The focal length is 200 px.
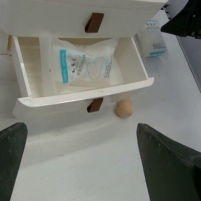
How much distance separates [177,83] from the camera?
69.1cm

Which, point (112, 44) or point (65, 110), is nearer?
point (65, 110)

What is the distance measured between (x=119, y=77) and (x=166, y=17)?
480 mm

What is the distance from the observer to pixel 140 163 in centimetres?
50.8

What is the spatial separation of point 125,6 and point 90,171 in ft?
1.083

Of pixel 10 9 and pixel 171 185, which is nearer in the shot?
pixel 171 185

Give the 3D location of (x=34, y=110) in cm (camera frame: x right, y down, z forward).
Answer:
(-9.9, 1.5, 29.9)

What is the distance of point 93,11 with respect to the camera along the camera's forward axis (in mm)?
304

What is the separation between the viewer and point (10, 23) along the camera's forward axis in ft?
0.914

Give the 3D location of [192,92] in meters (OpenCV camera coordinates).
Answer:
(0.313, -0.028, 0.709)

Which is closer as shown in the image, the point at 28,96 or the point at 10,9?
the point at 10,9

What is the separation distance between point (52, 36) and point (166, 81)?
45.2 cm

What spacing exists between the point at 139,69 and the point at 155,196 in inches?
13.29

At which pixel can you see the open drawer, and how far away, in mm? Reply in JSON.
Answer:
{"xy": [81, 102], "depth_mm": 335}

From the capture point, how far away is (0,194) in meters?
0.104

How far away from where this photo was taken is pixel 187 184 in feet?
0.248

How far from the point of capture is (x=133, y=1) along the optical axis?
0.315 m

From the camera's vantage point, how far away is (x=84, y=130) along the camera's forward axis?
1.541 feet
